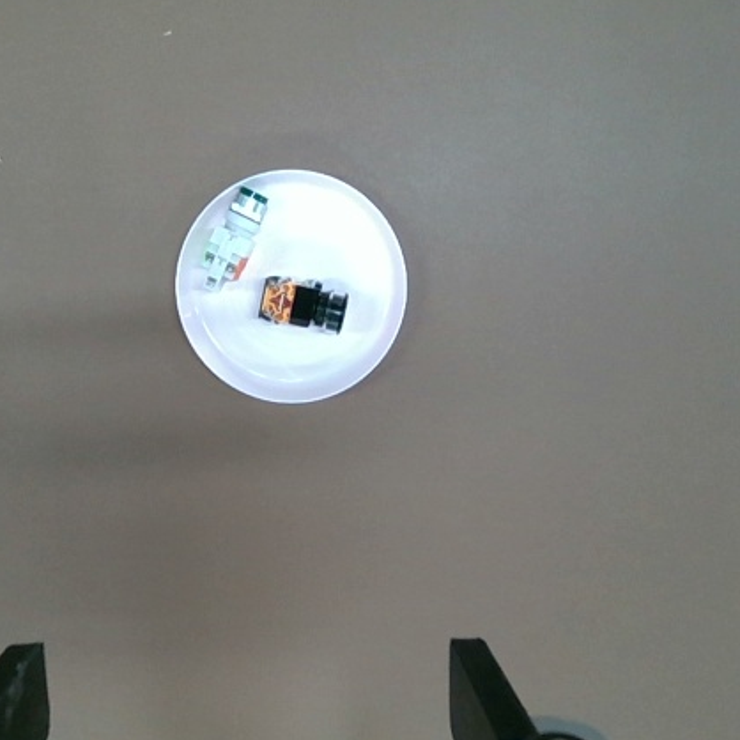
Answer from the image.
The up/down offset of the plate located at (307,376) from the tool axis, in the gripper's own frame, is four centimetres up.
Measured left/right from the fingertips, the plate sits three centimetres to the right.
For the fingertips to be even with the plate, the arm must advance forty-two centimetres.
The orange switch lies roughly forty centimetres from the fingertips.
